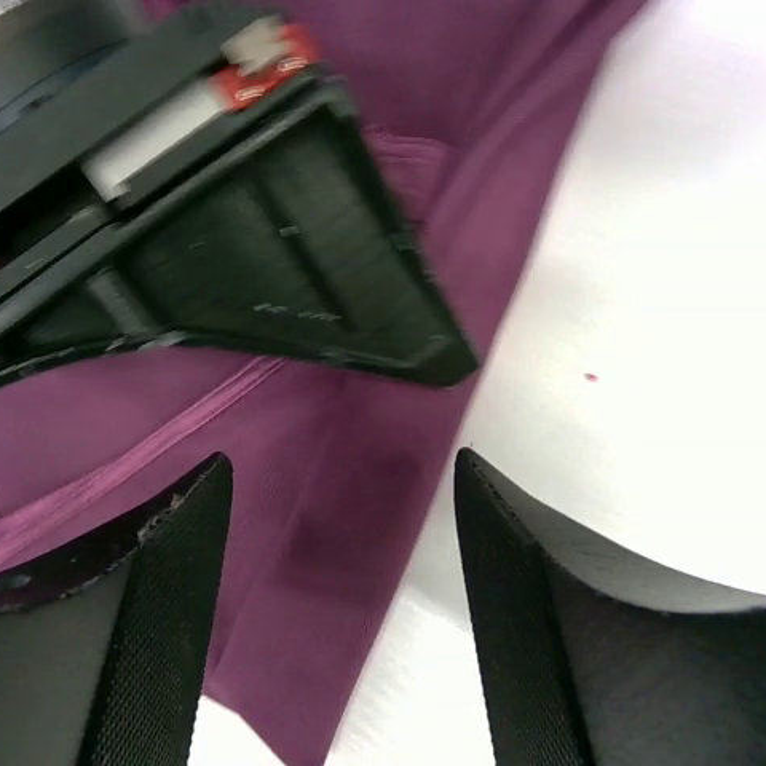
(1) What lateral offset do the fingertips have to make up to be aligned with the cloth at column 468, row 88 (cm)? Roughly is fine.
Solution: right: 4
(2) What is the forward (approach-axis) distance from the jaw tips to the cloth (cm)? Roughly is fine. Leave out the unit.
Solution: 11
